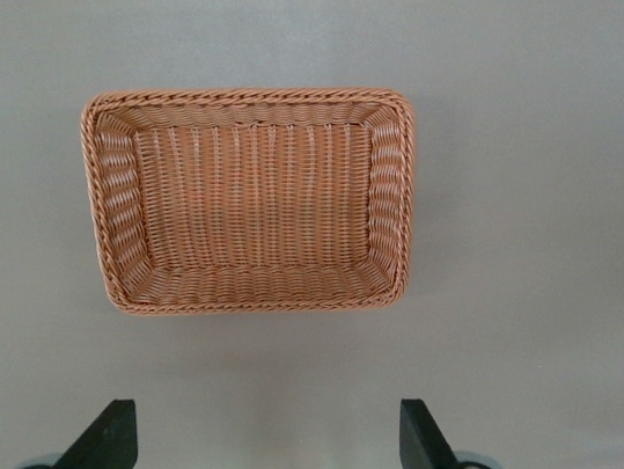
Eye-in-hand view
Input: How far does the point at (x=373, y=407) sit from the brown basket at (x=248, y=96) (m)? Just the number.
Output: 0.449
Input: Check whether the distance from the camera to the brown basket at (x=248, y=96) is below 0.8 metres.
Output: Yes
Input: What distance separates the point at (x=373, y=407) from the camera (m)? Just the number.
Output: 0.632
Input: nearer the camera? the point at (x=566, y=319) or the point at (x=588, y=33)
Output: point at (x=588, y=33)
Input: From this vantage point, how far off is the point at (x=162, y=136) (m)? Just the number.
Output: 0.509
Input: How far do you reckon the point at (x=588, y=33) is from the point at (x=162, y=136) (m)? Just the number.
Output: 0.500
